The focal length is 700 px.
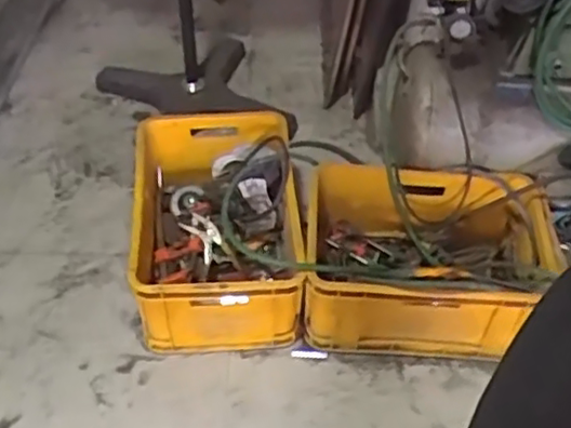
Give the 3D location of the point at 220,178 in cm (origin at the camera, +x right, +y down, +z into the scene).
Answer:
(-17.5, -9.4, 188.6)

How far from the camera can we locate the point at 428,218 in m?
1.759

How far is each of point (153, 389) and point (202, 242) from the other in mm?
359

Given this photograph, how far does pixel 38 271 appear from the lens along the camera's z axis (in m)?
1.779

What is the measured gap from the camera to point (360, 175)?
5.843 ft

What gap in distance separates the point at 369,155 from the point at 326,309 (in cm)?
90.1

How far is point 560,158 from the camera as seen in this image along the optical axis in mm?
1664

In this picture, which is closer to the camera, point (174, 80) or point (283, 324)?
point (283, 324)

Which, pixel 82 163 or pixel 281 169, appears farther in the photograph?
pixel 82 163

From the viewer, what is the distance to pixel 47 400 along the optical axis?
1.557 meters

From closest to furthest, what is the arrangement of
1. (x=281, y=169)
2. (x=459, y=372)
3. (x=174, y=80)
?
(x=459, y=372)
(x=281, y=169)
(x=174, y=80)

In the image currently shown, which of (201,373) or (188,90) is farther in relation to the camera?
(188,90)

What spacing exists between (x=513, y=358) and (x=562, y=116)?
4.214 ft

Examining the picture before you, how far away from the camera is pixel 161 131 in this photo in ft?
5.954

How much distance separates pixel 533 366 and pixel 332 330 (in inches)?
46.64

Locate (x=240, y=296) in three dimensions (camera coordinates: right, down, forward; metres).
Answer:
(-0.094, 0.174, 1.478)

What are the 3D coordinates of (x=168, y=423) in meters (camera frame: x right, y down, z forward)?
(-0.257, 0.459, 1.550)

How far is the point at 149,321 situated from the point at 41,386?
0.277 m

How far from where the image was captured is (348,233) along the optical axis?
178.9cm

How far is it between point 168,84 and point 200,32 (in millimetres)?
265

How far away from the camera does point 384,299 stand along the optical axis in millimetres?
1476

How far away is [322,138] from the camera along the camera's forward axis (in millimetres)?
2133

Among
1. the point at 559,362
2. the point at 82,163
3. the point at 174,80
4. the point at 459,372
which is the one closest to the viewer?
the point at 559,362
